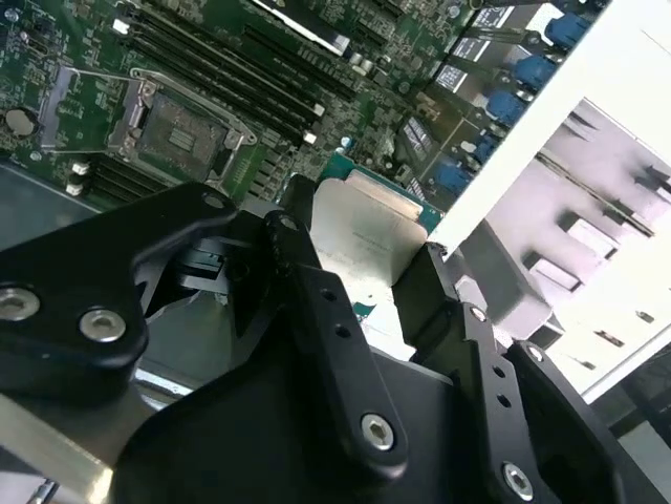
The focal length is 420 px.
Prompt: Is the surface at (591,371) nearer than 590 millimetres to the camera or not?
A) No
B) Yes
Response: B

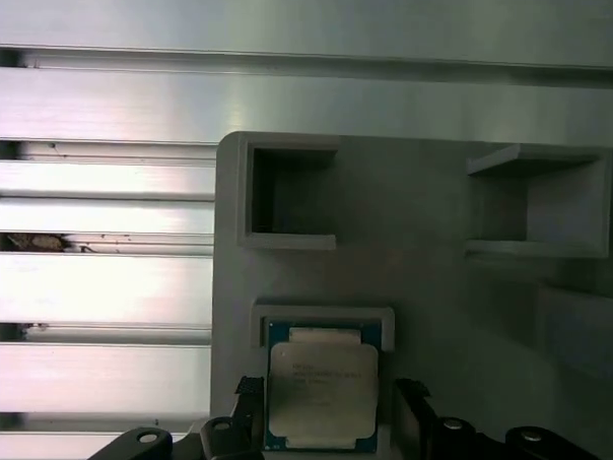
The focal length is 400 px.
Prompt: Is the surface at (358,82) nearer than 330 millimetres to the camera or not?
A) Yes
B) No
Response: A

